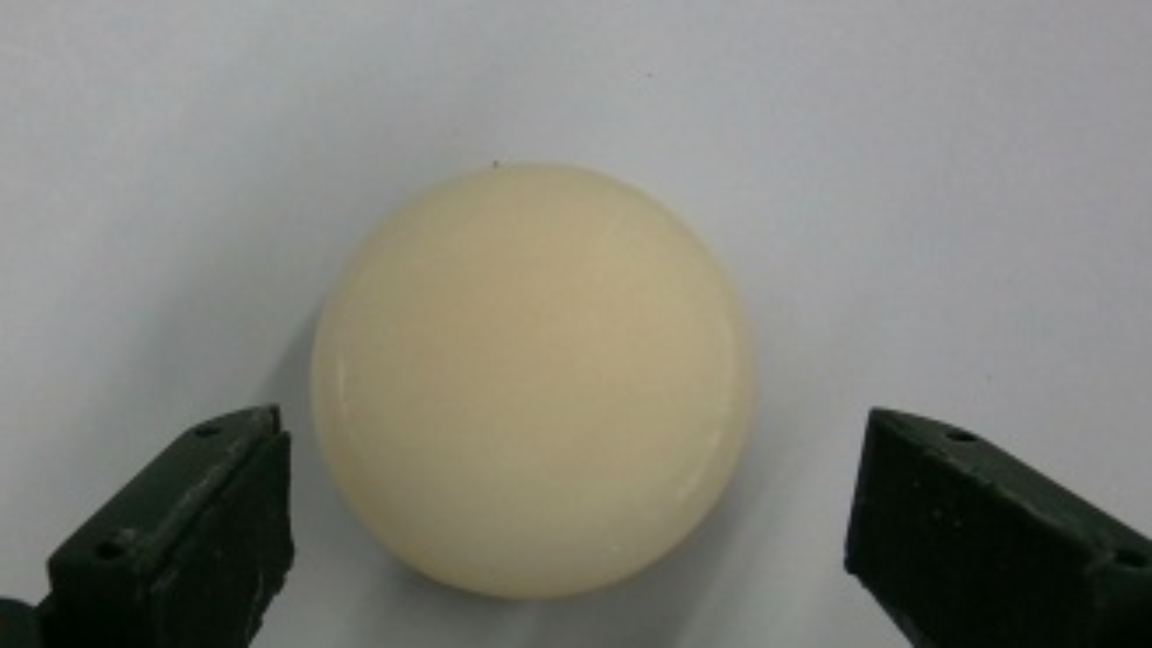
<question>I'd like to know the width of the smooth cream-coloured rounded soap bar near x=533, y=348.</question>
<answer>7 centimeters</answer>
